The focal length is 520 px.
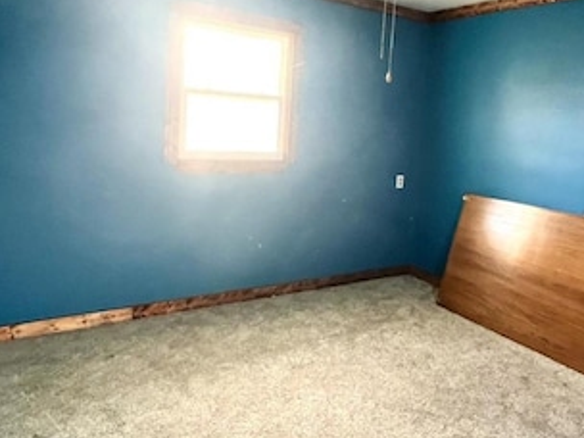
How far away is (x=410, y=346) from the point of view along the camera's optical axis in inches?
131

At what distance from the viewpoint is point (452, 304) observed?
3967 millimetres

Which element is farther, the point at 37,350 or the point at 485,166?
the point at 485,166

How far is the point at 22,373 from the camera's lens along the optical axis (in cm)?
296

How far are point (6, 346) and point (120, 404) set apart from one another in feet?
3.36

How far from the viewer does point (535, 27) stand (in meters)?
3.62

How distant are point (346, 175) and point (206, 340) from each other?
1783 mm

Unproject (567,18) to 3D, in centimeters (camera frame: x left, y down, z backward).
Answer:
(-198, -144, -339)

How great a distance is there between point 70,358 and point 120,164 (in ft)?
3.87

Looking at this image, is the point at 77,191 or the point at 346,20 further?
the point at 346,20

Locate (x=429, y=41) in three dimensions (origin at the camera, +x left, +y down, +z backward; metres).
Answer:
(-1.28, -1.65, -4.52)

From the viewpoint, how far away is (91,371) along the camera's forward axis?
2986 millimetres

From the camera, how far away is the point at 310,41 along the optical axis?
13.0ft

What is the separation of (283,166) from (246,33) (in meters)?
1.02

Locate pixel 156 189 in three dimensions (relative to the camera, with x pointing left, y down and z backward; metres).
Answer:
(0.88, -0.22, -3.62)

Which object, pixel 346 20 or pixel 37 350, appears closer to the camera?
pixel 37 350

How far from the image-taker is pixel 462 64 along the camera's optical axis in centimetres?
425

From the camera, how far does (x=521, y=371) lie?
9.91 feet

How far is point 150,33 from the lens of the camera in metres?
3.38

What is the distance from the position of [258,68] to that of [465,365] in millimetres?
2511

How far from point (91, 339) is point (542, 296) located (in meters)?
2.88
